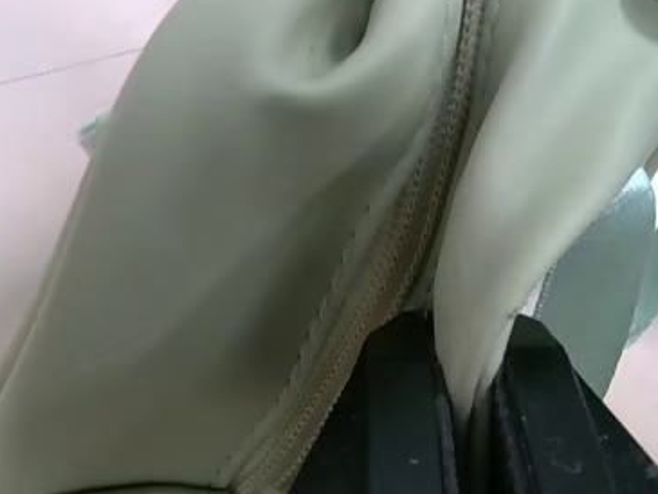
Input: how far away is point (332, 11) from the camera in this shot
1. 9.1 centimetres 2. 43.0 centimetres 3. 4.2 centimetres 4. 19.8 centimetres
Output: 1.
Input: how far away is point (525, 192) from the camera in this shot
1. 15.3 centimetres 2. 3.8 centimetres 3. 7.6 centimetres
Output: 3.
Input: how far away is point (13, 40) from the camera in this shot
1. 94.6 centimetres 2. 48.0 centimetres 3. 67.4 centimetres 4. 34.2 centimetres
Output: 4.
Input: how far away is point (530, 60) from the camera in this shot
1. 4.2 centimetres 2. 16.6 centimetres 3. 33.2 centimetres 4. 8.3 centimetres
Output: 4.
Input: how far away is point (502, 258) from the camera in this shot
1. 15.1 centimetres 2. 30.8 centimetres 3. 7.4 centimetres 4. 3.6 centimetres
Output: 3.
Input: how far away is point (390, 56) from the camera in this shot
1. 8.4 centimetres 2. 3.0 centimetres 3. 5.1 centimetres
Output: 1.
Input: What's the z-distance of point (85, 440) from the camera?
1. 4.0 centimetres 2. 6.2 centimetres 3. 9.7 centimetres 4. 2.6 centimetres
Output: 3.
